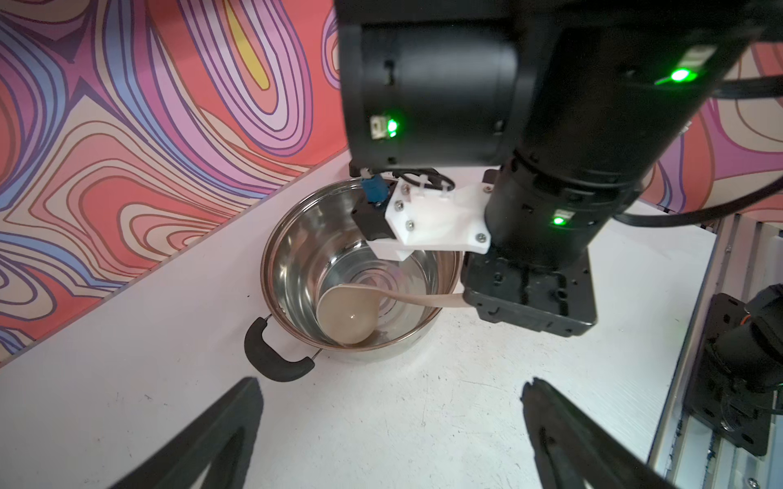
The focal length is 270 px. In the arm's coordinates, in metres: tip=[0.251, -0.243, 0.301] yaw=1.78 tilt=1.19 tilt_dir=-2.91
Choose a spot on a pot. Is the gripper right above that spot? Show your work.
Pot: at (292, 254)
Spot straight below the gripper: (407, 464)
Offset right in the picture ≈ -0.155 m
Offset up in the picture ≈ 0.222 m
Picture right, in the arm's axes = (cos(yaw), sin(yaw)) = (cos(1.78), sin(1.78)) = (-0.208, 0.978)
Picture up, in the arm's axes = (-sin(yaw), cos(yaw)) = (-0.978, -0.208)
Move = offset right · picture right + offset up · picture up = -0.155 · (-0.208, 0.978) + 0.222 · (-0.978, -0.208) = (-0.185, -0.198) m
Target = tip + move = (0.251, -0.243) + (-0.185, -0.198) = (0.066, -0.441) m
Distance to move = √((-0.185)² + (-0.198)²) = 0.271 m
Lined up (within 0.02 m)? 0.271 ≥ 0.02, so no
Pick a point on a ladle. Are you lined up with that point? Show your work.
Ladle: at (345, 315)
Spot straight below the gripper: (407, 464)
Offset right in the picture ≈ -0.073 m
Offset up in the picture ≈ 0.141 m
Picture right, in the arm's axes = (cos(yaw), sin(yaw)) = (cos(1.78), sin(1.78)) = (-0.208, 0.978)
Picture up, in the arm's axes = (-sin(yaw), cos(yaw)) = (-0.978, -0.208)
Move = offset right · picture right + offset up · picture up = -0.073 · (-0.208, 0.978) + 0.141 · (-0.978, -0.208) = (-0.123, -0.101) m
Target = tip + move = (0.251, -0.243) + (-0.123, -0.101) = (0.128, -0.344) m
Distance to move = √((-0.123)² + (-0.101)²) = 0.159 m
Lined up (within 0.02 m)? 0.159 ≥ 0.02, so no
